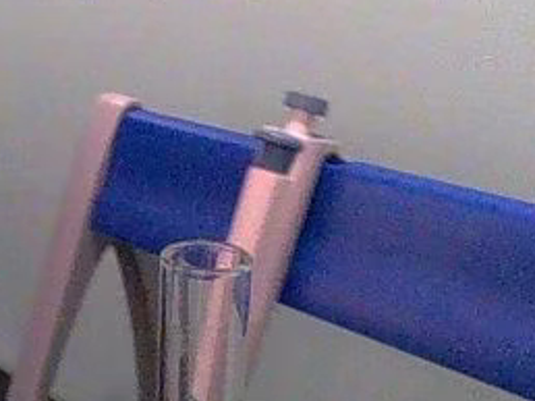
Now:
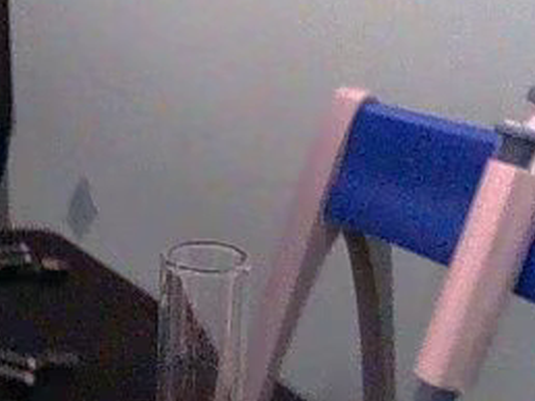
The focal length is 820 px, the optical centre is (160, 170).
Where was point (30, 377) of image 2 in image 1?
out of view
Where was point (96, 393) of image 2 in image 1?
out of view
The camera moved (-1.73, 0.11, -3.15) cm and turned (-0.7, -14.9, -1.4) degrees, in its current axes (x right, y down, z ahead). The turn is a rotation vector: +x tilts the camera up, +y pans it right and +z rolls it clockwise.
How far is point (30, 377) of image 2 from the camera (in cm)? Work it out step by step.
In image 1: out of view, so can't triangulate
Depth ~ 45.0 cm
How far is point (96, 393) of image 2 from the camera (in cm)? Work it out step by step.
In image 1: out of view, so can't triangulate
Depth ~ 65.6 cm
